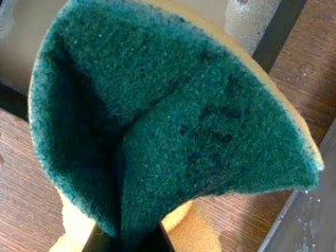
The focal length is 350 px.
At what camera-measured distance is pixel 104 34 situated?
6.4 centimetres

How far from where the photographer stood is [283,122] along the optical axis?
0.072 meters

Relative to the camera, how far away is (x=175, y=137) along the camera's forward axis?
7.3cm

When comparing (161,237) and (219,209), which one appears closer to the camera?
(161,237)

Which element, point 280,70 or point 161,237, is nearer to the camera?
point 161,237

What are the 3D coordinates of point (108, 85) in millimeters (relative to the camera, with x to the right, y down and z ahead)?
(-13, -9, 71)

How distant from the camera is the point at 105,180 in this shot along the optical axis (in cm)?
8.1

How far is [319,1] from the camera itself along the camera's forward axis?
236 millimetres

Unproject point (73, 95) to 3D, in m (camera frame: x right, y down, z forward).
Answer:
(-0.020, -0.006, 0.072)

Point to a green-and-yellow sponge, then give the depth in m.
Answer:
(163, 127), 0.074 m

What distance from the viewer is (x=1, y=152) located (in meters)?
0.252

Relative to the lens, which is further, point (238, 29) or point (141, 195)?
point (238, 29)

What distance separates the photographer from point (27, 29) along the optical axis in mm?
235

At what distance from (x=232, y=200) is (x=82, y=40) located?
210mm

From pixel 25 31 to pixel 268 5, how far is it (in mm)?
170

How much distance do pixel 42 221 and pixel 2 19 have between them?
15.4 centimetres

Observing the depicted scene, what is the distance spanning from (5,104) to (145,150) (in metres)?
0.178

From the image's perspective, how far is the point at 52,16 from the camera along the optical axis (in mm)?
235
